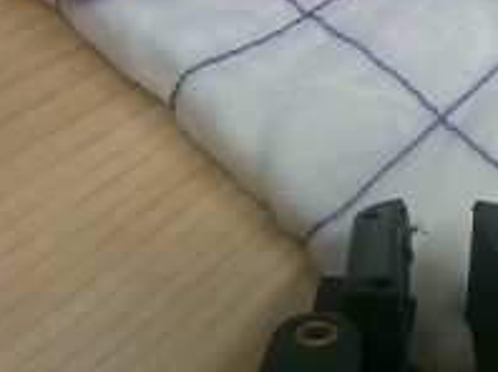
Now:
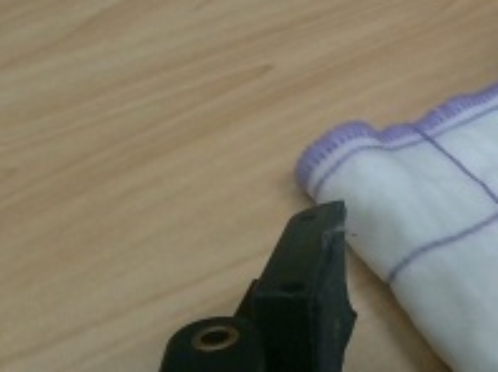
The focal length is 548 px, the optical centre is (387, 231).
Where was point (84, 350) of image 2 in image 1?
out of view
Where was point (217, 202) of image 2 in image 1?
out of view
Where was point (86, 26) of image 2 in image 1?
out of view
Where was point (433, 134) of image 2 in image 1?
out of view
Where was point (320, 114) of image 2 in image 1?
out of view
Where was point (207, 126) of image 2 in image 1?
out of view
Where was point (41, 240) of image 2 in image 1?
out of view
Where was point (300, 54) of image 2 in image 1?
out of view
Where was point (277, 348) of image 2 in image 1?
on the gripper
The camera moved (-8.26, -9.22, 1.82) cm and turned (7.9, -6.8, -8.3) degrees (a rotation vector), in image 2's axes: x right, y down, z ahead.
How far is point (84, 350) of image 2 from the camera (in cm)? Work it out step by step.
Same point in image 1: out of view, so can't triangulate
Estimated depth ≈ 13.9 cm
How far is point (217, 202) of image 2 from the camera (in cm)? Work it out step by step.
Same point in image 1: out of view, so can't triangulate
Estimated depth ≈ 16.8 cm
